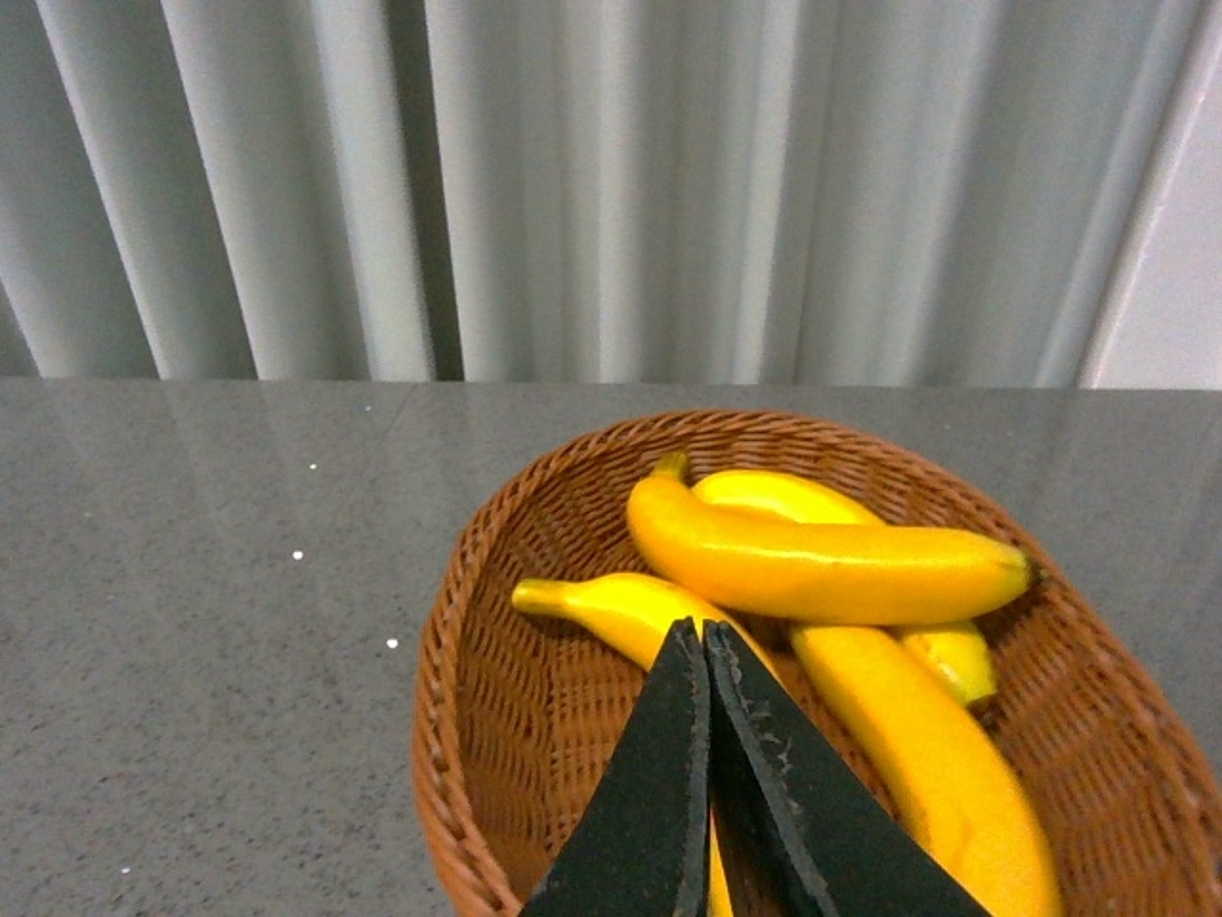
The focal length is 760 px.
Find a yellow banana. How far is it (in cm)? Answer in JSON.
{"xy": [749, 562], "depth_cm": 32.6}
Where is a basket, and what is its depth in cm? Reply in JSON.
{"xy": [524, 702], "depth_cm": 31.5}
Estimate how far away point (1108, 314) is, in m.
0.616
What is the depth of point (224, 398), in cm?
60.6
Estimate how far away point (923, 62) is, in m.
0.537
